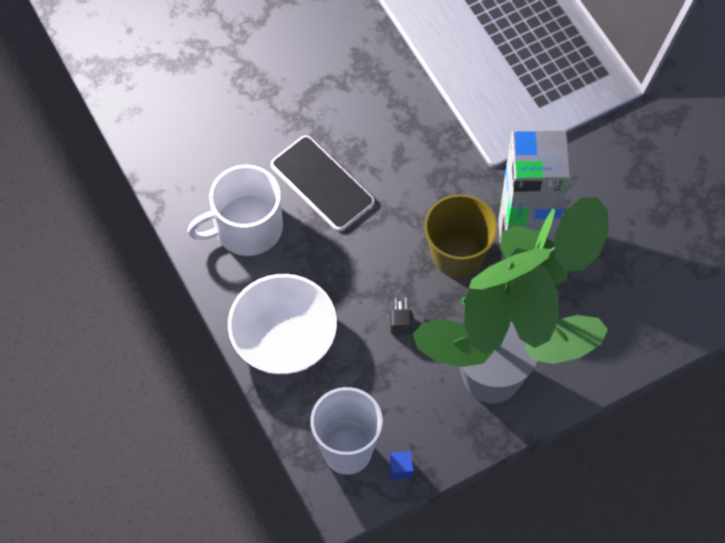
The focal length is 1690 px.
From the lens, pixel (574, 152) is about 7.4 feet away.
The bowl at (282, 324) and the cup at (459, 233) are 0.9 feet apart.
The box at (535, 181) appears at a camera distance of 6.5 feet.
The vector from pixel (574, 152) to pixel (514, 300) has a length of 1.7 feet.
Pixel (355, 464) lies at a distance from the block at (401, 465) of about 0.2 feet.
